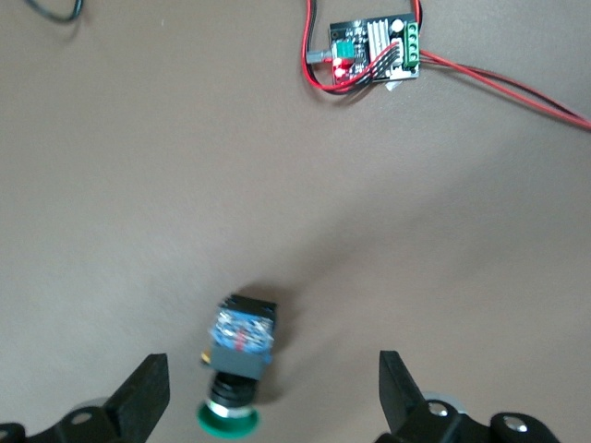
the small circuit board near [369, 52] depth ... 20.4 centimetres
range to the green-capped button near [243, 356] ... 20.8 centimetres
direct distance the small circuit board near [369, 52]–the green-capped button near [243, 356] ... 19.0 centimetres
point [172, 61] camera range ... 22.0 centimetres
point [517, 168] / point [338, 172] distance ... 10.7 centimetres
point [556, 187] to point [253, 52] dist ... 19.9 centimetres
